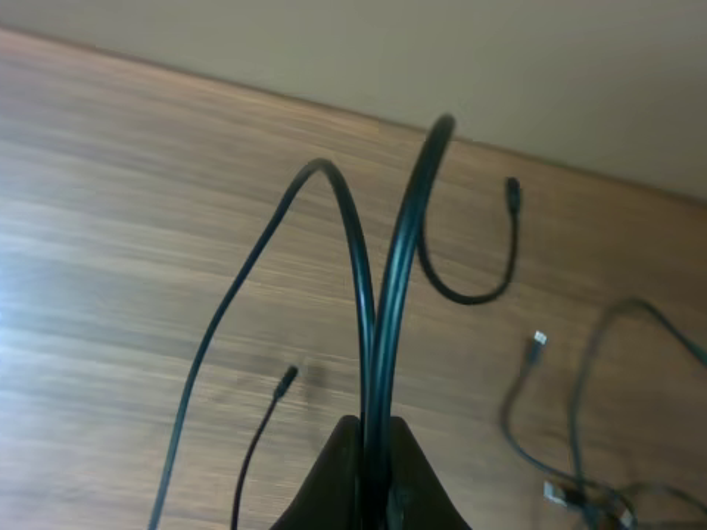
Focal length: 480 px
[request] Straight-line distance, pixel (613, 167) to pixel (124, 296)?
[a] 5.9in
[b] 10.1in
[c] 17.3in
[d] 3.4in
[reply] c
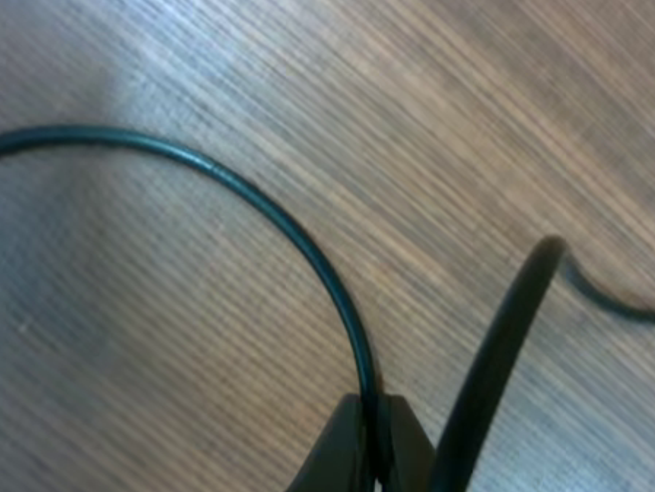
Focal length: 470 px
[request] Straight-line distance, pixel (229, 117) to pixel (181, 270)?
[a] 1.3in
[b] 2.7in
[reply] a
